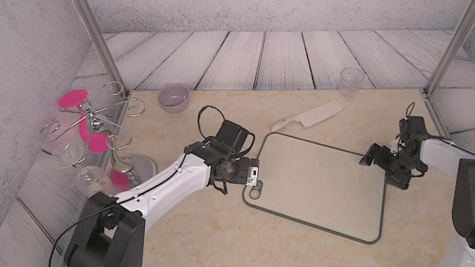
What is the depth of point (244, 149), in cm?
106.9
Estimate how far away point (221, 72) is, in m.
1.202
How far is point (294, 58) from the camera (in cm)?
116.5
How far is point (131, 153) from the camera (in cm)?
105.5
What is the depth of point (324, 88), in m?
1.268
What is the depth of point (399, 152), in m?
0.847
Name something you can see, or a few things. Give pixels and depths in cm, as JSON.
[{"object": "white cleaver knife", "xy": [307, 118], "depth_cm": 115.1}, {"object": "clear plastic cup", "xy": [351, 77], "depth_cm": 122.1}, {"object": "metal glass holder stand", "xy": [100, 115], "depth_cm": 78.3}, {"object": "small purple bowl", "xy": [173, 97], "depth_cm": 117.9}]
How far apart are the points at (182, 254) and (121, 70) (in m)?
0.705
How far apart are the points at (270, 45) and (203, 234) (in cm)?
64.2
